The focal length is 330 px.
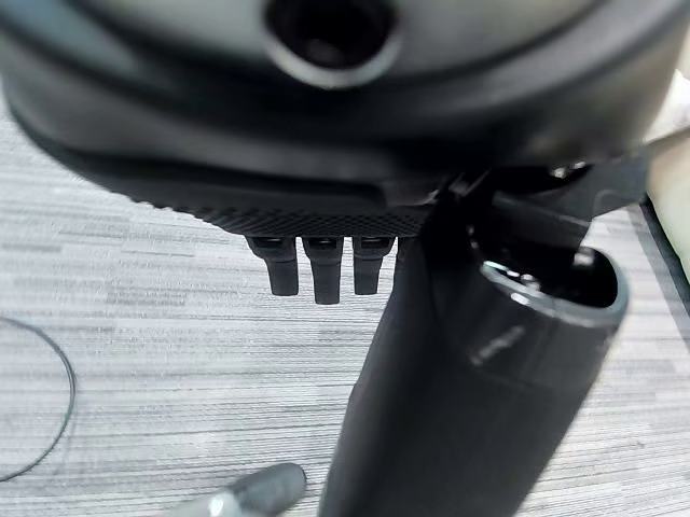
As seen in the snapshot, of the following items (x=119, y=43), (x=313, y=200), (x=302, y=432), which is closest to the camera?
(x=119, y=43)

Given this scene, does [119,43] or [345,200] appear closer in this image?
[119,43]

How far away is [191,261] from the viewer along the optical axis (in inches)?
27.79

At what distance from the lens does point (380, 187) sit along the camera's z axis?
6.5cm

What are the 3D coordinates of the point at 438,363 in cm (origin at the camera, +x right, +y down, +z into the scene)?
(1.5, 1.8, 6.4)

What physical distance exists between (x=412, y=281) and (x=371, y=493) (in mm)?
59

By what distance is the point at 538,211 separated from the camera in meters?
0.064

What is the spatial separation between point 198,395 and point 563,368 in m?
0.679

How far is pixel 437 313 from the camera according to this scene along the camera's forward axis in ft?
0.209

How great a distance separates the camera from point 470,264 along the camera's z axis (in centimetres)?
6.3

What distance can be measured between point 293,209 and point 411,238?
1.23 inches

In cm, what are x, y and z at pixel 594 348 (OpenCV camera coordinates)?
(4.4, 1.4, 6.1)

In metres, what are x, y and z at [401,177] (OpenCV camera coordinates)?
(0.008, -0.018, 0.062)

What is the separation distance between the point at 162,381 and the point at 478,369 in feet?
2.283

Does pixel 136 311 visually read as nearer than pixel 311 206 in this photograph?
No

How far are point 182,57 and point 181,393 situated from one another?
0.686 m

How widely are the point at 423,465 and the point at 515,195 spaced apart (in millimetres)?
62

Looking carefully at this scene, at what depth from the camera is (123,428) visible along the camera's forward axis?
1.858ft

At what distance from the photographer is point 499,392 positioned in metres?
0.063

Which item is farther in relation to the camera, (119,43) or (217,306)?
(217,306)

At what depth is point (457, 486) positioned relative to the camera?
74 millimetres

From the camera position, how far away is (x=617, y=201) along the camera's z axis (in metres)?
0.065

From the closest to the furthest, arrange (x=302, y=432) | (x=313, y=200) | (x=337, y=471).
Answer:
1. (x=313, y=200)
2. (x=337, y=471)
3. (x=302, y=432)
